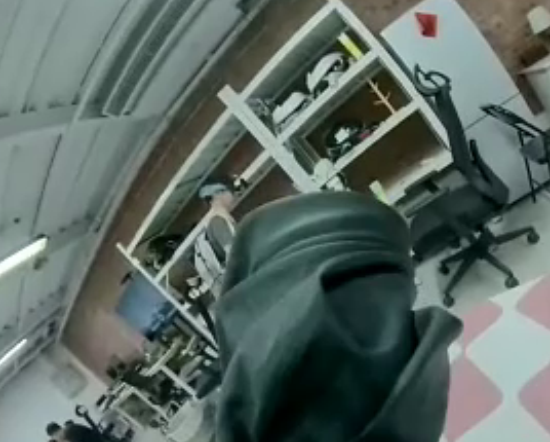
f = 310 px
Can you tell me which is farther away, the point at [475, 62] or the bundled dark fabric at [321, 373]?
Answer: point at [475, 62]
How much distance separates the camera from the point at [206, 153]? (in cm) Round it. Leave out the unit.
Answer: 278
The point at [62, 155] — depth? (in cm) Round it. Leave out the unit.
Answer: 290
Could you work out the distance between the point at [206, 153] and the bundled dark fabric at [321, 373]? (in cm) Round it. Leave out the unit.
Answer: 284
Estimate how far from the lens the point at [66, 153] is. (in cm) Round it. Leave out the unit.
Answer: 293
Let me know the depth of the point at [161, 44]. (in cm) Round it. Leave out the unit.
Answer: 236
